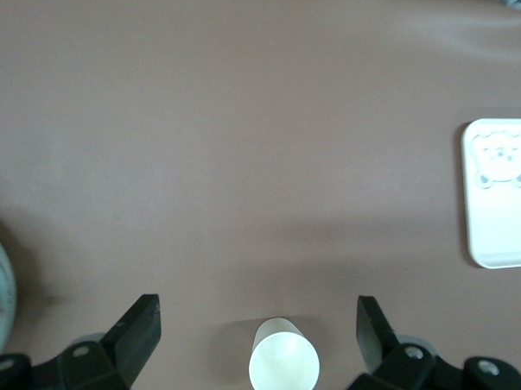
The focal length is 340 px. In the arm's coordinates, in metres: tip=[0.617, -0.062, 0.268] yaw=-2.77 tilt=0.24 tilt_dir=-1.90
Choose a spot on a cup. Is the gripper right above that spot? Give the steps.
Cup: pixel (283, 366)
Spot straight below the gripper: (239, 253)
Offset right in the image: about 0.046 m
Offset up in the image: about -0.119 m
Image right, in the arm's axes = (cos(yaw), sin(yaw)) = (cos(-2.77), sin(-2.77)) = (-0.932, -0.363)
Image up, in the arm's axes = (-sin(yaw), cos(yaw)) = (0.363, -0.932)
Move = offset right * image right + offset up * image up = 0.046 * (-0.932, -0.363) + (-0.119) * (0.363, -0.932) = (-0.086, 0.094) m
New position = tip + move = (0.617, -0.062) + (-0.086, 0.094) = (0.531, 0.032) m
Length of the move = sqrt((-0.086)^2 + 0.094^2) = 0.127 m
Lined up (within 0.02 m)? 0.127 >= 0.02, so no
